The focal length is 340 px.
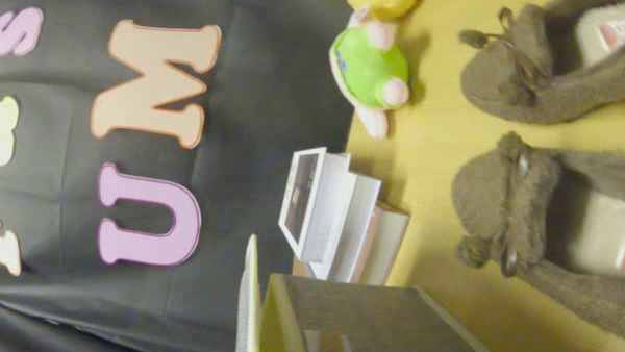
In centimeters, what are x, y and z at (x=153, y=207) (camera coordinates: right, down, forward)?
(-40.9, 8.5, 81.4)

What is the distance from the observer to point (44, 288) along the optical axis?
796 mm

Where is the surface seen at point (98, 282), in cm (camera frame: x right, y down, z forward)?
(-63.2, 34.7, 82.1)

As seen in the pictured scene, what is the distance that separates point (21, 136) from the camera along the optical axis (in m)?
0.73

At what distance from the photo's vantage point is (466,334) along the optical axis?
21.7 centimetres

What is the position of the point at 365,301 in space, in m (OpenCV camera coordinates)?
(0.044, 0.111, 0.250)

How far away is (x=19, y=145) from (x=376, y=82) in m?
0.97

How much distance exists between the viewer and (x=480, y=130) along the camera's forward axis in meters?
0.32

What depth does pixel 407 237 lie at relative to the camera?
0.40 metres

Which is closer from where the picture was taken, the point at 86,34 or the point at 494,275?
the point at 494,275

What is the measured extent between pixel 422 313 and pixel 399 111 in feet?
1.24

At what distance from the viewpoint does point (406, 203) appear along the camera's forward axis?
1.400ft

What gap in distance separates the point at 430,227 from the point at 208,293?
28.61 inches

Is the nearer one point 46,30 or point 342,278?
point 342,278

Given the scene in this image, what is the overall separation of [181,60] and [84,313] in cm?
92.4

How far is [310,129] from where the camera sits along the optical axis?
0.83 metres

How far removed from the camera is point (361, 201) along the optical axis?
393mm

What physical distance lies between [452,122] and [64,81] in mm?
929

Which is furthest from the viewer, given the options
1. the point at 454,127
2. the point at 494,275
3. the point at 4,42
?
the point at 4,42

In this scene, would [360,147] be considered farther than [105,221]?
No

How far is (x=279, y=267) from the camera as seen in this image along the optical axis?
87.6cm

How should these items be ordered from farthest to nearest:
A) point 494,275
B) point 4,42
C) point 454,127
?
point 4,42 > point 454,127 > point 494,275

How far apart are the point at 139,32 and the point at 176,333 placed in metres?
1.00
